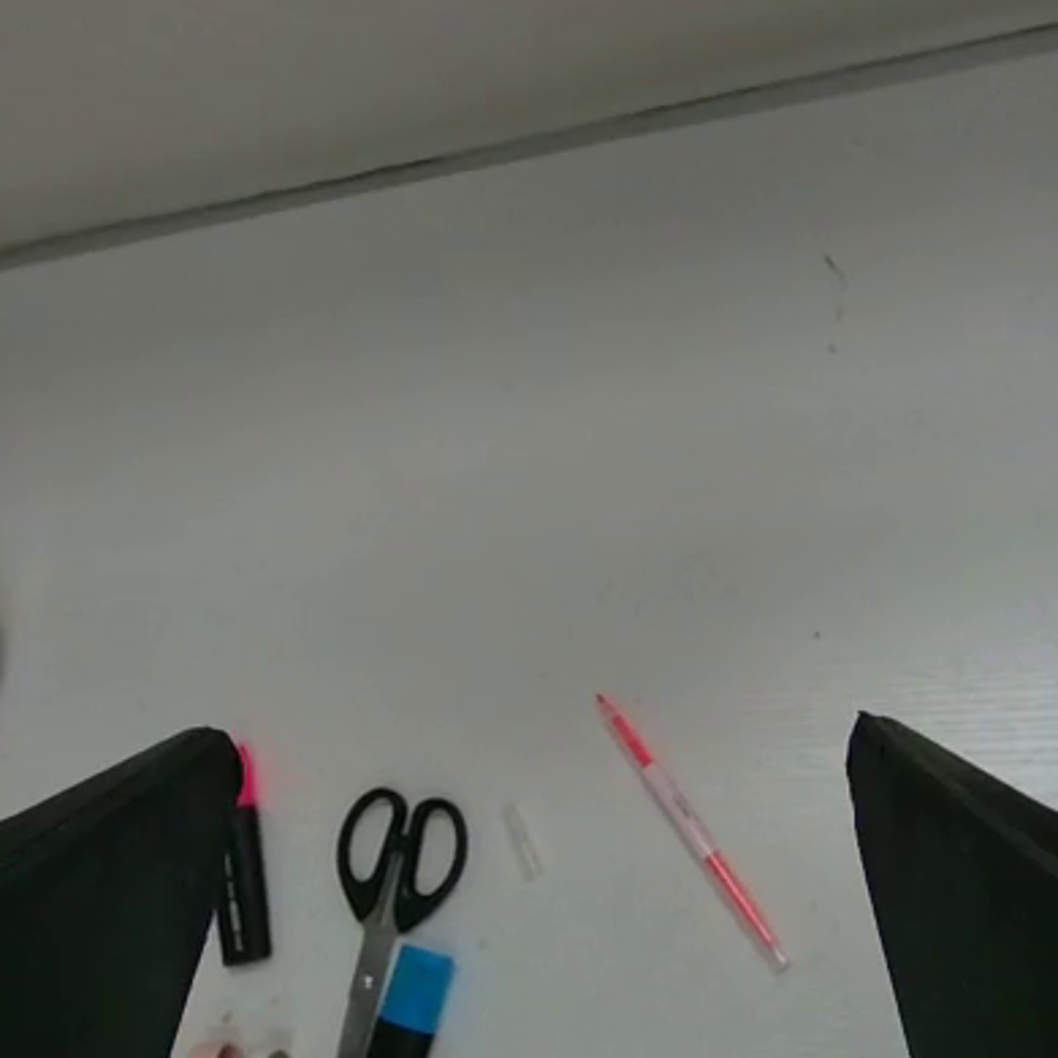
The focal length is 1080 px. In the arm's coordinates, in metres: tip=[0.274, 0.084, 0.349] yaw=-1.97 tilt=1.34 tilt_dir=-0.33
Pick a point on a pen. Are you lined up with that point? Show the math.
Pen: pixel (690, 828)
Where the gripper would land, going straight down: (796, 995)
Offset right in the image ≈ -0.038 m
Offset up in the image ≈ 0.070 m
Image right, in the arm's axes = (cos(yaw), sin(yaw)) = (cos(-1.97), sin(-1.97)) = (-0.389, -0.921)
Image up, in the arm's axes = (-sin(yaw), cos(yaw)) = (0.921, -0.389)
Move = offset right * image right + offset up * image up = -0.038 * (-0.389, -0.921) + 0.070 * (0.921, -0.389) = (0.079, 0.008) m
Goal = tip + move = (0.274, 0.084) + (0.079, 0.008) = (0.353, 0.092) m
Length of the move = sqrt(0.079^2 + 0.008^2) = 0.079 m
Lined up (within 0.02 m)? 0.079 >= 0.02, so no
